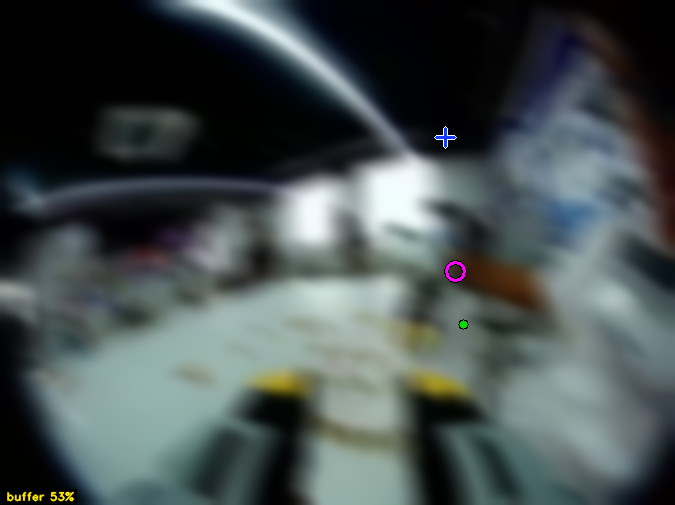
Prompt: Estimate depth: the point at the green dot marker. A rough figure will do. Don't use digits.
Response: Forty-five centimetres.

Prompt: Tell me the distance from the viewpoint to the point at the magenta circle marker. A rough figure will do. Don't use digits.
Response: Forty-three centimetres.

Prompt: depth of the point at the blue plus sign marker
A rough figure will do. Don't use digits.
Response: Three hundred forty centimetres.

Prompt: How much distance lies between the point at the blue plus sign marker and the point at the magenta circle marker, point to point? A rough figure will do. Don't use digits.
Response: Four hundred twenty centimetres.

